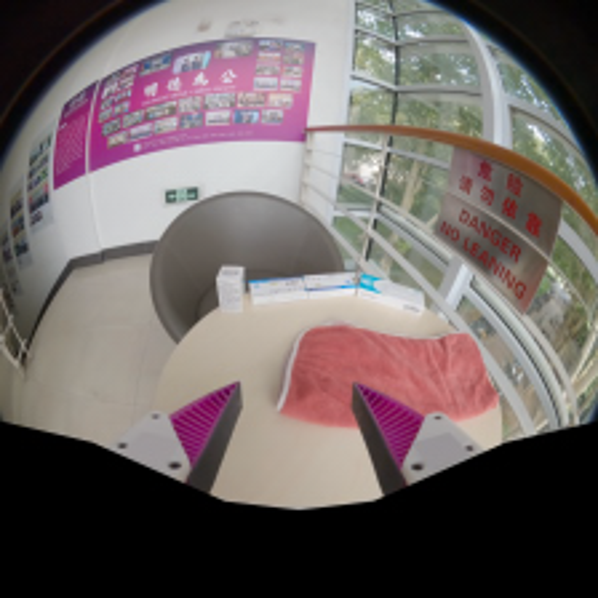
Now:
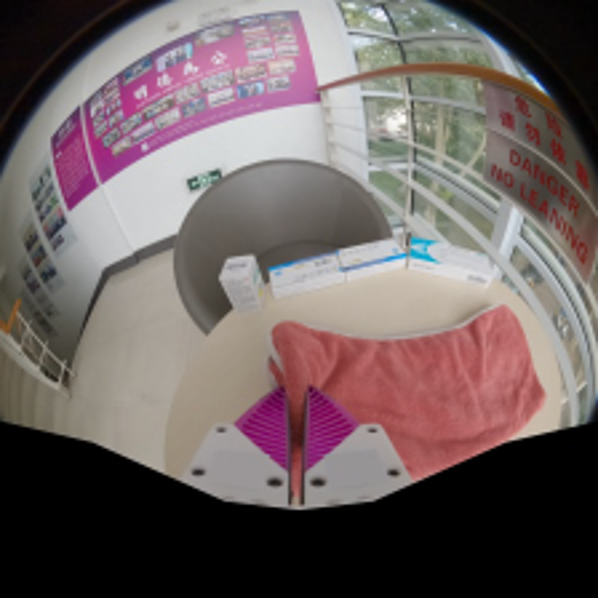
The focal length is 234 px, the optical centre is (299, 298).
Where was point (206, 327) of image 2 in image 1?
[173, 331]
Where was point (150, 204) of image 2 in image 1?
[127, 206]
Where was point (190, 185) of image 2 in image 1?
[167, 197]
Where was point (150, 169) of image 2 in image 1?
[136, 171]
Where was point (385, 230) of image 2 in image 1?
[340, 270]
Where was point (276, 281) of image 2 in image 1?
[255, 291]
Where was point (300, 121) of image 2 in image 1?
[281, 157]
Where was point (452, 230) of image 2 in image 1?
[402, 278]
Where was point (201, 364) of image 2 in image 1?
[190, 345]
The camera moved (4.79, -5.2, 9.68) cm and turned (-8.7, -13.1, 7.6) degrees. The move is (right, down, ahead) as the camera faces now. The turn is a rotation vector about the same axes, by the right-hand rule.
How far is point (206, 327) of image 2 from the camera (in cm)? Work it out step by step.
Match in image 1: (173, 331)
Lens distortion: too large to triangulate
Estimated depth ≈ 70.5 cm
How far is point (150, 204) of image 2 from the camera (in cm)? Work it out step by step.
Match in image 1: (127, 206)
Lens distortion: too large to triangulate
Estimated depth ≈ 177.7 cm
